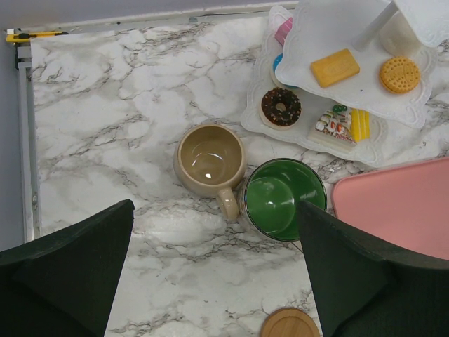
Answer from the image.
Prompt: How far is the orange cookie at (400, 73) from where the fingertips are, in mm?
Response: It's 332 mm.

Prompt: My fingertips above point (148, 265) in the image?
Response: Yes.

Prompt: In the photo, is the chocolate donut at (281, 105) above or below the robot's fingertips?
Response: In the photo, the chocolate donut at (281, 105) is above the robot's fingertips.

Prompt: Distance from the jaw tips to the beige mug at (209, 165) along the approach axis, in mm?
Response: 200 mm ahead.

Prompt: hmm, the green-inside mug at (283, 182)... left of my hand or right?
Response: Right.

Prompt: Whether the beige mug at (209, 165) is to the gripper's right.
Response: no

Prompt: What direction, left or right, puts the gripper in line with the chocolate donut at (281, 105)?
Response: The chocolate donut at (281, 105)? right.

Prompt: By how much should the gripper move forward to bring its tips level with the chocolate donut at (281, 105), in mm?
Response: The chocolate donut at (281, 105) is 290 mm ahead.

